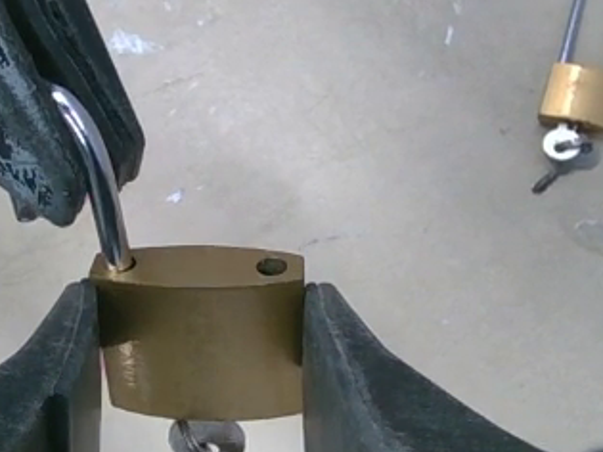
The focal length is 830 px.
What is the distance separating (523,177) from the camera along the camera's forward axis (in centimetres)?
38.5

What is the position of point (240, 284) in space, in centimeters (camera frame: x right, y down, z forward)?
(-1.1, 1.0, 14.0)

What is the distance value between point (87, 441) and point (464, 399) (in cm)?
28.8

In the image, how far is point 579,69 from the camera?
0.378 metres

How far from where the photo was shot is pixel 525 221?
38.1 centimetres

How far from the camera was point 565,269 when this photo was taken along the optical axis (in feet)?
1.229

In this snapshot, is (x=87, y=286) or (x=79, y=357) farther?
(x=87, y=286)

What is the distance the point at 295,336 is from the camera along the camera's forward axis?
14.6 cm

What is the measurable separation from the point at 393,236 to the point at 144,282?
258 millimetres

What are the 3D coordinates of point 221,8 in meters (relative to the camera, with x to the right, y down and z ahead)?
(-0.042, -0.111, 0.422)

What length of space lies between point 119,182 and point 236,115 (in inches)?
10.76

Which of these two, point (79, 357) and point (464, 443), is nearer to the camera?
point (464, 443)

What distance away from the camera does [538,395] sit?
1.202ft

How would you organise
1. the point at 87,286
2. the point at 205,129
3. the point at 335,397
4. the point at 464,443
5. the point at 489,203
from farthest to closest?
the point at 205,129 > the point at 489,203 > the point at 87,286 > the point at 335,397 > the point at 464,443

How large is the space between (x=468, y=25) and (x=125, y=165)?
0.295 metres

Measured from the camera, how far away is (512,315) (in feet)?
1.227

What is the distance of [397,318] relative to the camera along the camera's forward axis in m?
0.381
